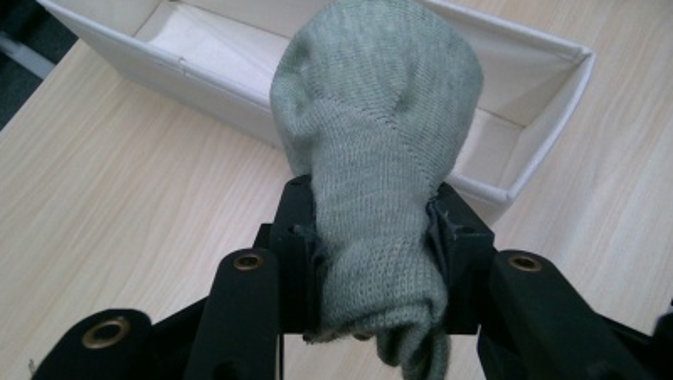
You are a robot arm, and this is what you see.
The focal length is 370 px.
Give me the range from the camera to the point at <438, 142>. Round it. Depth: 0.10 m.
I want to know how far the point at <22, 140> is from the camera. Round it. Estimated at 0.38 m.
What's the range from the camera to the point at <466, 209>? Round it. 0.09 m or so.
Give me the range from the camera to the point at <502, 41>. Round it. 0.21 m from the camera.
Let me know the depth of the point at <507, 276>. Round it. Estimated at 0.07 m.
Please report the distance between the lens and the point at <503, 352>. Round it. 0.07 m.
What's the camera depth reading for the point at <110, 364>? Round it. The depth is 0.05 m.
